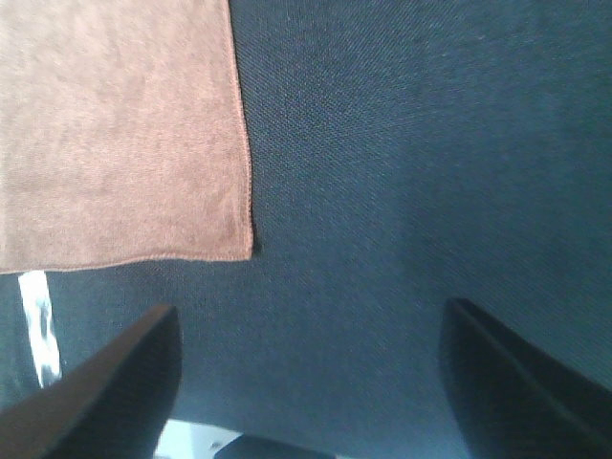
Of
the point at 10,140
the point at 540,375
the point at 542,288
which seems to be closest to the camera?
the point at 540,375

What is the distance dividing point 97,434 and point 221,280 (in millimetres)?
196

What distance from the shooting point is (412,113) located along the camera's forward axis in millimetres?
236

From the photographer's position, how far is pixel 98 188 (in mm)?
296

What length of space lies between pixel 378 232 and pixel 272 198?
61mm

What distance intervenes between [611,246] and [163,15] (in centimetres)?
26.1

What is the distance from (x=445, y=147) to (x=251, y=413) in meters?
0.175

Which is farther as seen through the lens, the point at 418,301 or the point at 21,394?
the point at 21,394

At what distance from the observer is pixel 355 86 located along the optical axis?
245 millimetres

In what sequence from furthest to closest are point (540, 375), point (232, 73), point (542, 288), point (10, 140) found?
point (10, 140), point (232, 73), point (542, 288), point (540, 375)

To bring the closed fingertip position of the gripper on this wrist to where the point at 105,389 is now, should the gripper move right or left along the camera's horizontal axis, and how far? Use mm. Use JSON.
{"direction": "left", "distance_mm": 33}

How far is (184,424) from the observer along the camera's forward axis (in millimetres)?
279

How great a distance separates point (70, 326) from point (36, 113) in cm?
13.9

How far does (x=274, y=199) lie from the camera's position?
259 millimetres

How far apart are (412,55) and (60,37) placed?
8.75 inches

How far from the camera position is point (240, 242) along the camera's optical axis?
0.265 meters

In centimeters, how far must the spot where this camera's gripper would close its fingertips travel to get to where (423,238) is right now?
12.8

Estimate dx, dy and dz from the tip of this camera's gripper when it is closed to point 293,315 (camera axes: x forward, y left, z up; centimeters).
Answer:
(13.5, 0.7, -2.3)

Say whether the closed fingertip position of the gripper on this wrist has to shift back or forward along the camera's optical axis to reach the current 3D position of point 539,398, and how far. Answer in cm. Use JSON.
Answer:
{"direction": "back", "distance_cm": 4.5}

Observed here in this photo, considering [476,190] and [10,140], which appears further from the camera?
[10,140]

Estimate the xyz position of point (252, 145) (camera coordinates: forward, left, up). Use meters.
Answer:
(0.264, 0.029, 0.037)

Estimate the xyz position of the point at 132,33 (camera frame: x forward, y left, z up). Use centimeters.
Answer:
(28.9, 10.4, 10.7)

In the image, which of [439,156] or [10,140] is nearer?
[439,156]

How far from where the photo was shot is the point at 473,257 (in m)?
0.226

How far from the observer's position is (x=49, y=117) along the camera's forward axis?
12.18 inches

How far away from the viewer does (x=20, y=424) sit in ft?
0.228

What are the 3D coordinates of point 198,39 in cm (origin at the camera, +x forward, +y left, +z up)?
(27.5, 6.2, 9.9)
